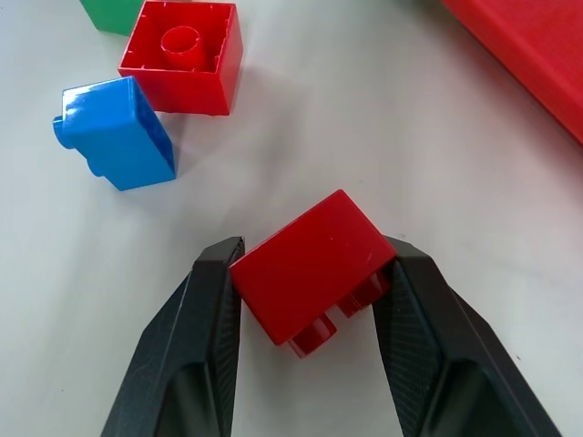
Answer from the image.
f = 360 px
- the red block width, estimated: 3.2cm.
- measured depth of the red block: 7.6cm.
